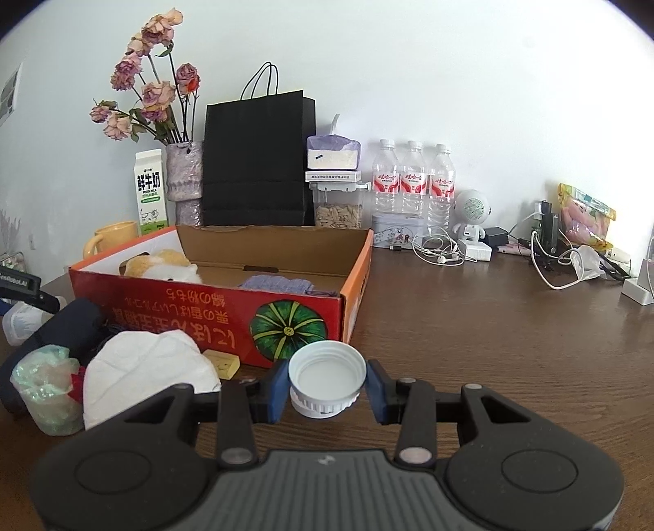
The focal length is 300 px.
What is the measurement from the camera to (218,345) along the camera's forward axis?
0.788 feet

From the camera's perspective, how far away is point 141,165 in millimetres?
589

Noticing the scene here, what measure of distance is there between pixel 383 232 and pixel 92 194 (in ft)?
3.500

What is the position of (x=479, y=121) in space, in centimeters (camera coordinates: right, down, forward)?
(35.9, -40.9, 56.6)

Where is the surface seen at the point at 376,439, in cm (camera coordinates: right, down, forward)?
(3.1, 9.2, 17.6)

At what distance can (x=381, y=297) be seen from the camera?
0.379 metres

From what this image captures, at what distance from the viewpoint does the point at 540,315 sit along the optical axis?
0.331 metres

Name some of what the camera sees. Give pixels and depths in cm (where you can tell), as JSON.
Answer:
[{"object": "white bottle cap", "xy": [327, 370]}, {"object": "white cloth", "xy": [151, 376], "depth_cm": 16.4}, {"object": "dark roll", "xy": [61, 331]}, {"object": "yellow block", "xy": [223, 362], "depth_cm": 22.9}]

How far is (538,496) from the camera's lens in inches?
1.40

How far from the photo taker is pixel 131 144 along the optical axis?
75.0 centimetres

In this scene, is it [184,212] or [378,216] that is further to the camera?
[184,212]

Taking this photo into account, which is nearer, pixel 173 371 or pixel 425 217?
pixel 173 371

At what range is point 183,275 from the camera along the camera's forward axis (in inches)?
12.31

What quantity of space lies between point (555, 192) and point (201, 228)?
80.9 centimetres

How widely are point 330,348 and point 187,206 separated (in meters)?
0.694

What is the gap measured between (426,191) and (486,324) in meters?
0.406

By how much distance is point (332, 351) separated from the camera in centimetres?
13.7

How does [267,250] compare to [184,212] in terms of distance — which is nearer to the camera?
[267,250]
